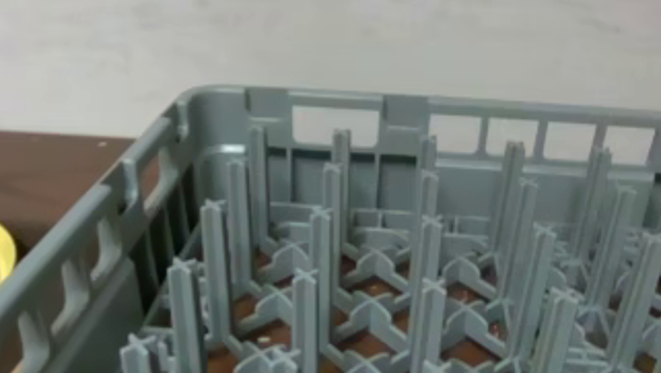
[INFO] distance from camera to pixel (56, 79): 62 cm
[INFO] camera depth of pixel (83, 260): 30 cm
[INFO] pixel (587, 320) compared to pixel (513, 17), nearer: Pixel (587, 320)
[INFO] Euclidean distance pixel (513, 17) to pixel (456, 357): 32 cm
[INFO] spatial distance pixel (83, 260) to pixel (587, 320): 28 cm
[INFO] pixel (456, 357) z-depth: 35 cm
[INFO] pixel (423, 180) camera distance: 41 cm
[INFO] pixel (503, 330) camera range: 38 cm
